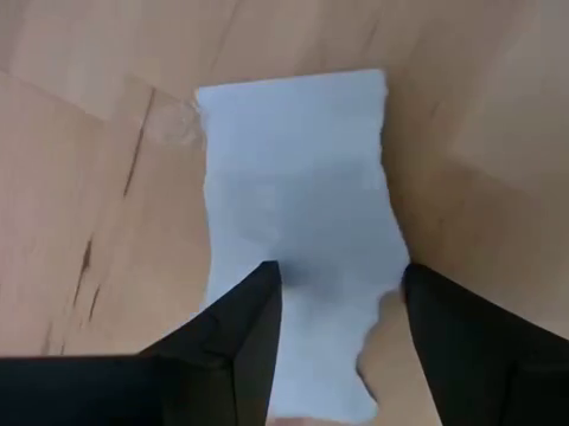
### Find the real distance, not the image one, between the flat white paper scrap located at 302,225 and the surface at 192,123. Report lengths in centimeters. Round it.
Around 4 cm.

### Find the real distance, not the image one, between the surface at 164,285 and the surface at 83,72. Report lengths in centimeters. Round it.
Around 6 cm.

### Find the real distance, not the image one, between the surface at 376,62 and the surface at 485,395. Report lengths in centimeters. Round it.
Around 8 cm.

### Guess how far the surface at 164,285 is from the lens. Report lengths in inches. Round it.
Around 5 in.

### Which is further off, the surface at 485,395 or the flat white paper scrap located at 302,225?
The flat white paper scrap located at 302,225.

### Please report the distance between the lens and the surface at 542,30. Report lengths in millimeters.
Around 83 mm.

